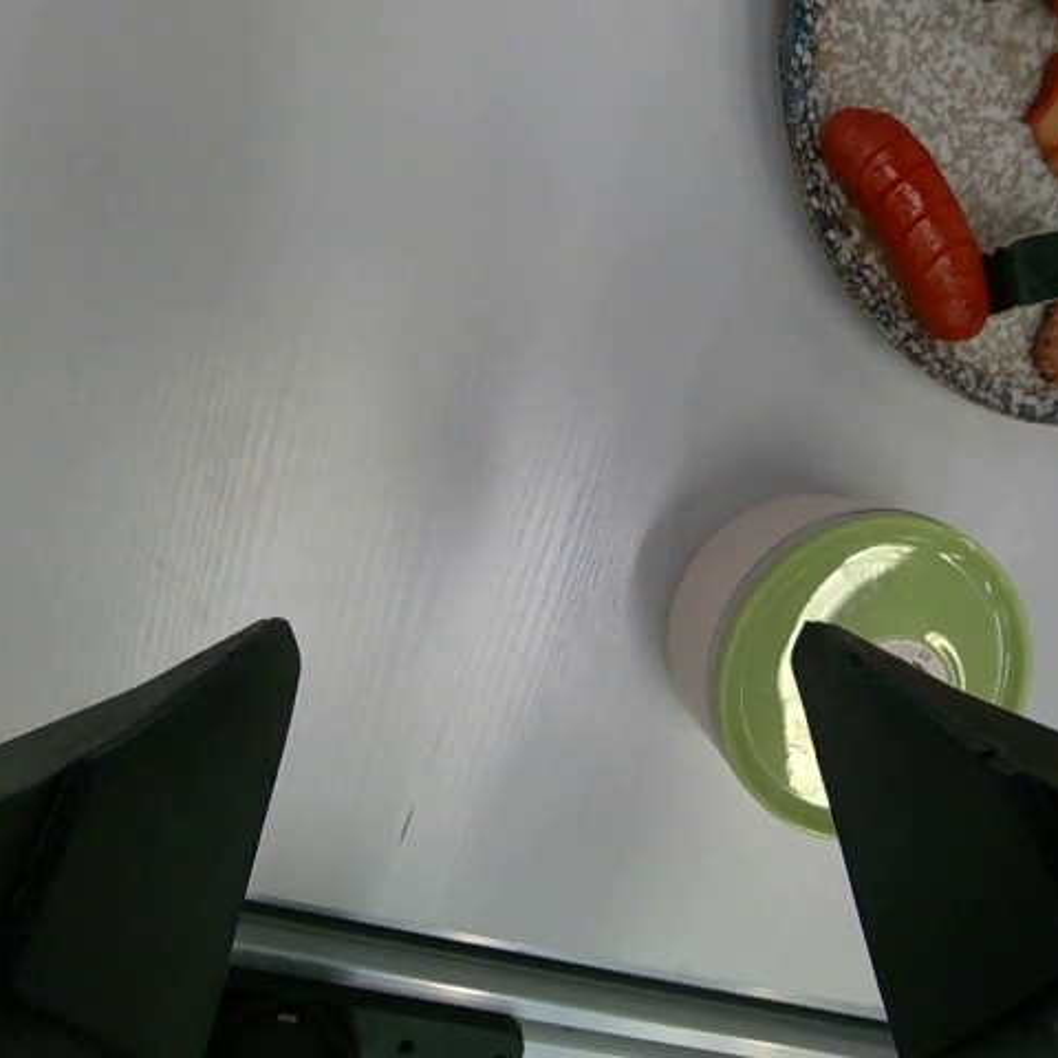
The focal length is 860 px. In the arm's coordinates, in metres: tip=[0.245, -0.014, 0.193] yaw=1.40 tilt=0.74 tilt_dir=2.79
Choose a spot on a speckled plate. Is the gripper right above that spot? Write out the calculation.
Speckled plate: at (953, 67)
Going straight down, the gripper lands at: (477, 518)
Gap right in the image ≈ 0.177 m
Gap up in the image ≈ 0.173 m
Image right, in the arm's axes = (cos(yaw), sin(yaw)) = (cos(1.40), sin(1.40)) = (0.170, 0.985)
Image up, in the arm's axes = (-sin(yaw), cos(yaw)) = (-0.985, 0.170)
Move = gap right × image right + gap up × image up = 0.177 × (0.170, 0.985) + 0.173 × (-0.985, 0.170) = (-0.140, 0.204) m
Goal = tip + move = (0.245, -0.014) + (-0.140, 0.204) = (0.105, 0.190) m
Length of the move = √((-0.140)² + 0.204²) = 0.247 m
Lined up (within 0.02 m)? 0.247 ≥ 0.02, so no
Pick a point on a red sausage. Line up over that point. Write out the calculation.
Red sausage: at (884, 170)
Going straight down, the gripper lands at: (477, 518)
Gap right in the image ≈ 0.138 m
Gap up in the image ≈ 0.126 m
Image right, in the arm's axes = (cos(yaw), sin(yaw)) = (cos(1.40), sin(1.40)) = (0.170, 0.985)
Image up, in the arm's axes = (-sin(yaw), cos(yaw)) = (-0.985, 0.170)
Move = gap right × image right + gap up × image up = 0.138 × (0.170, 0.985) + 0.126 × (-0.985, 0.170) = (-0.101, 0.157) m
Goal = tip + move = (0.245, -0.014) + (-0.101, 0.157) = (0.144, 0.143) m
Length of the move = √((-0.101)² + 0.157²) = 0.187 m
Already lined up (within 0.02 m)? 0.187 ≥ 0.02, so no
